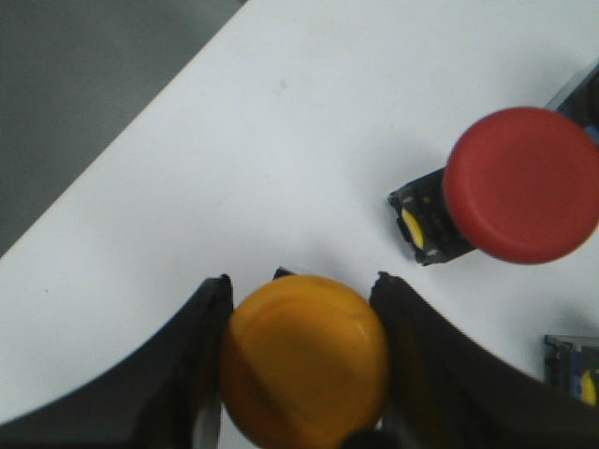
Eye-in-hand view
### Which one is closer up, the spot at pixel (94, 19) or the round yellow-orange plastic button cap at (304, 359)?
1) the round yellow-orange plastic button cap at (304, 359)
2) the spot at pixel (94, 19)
1

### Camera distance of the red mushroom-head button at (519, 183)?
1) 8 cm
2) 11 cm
2

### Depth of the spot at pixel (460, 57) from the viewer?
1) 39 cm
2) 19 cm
2

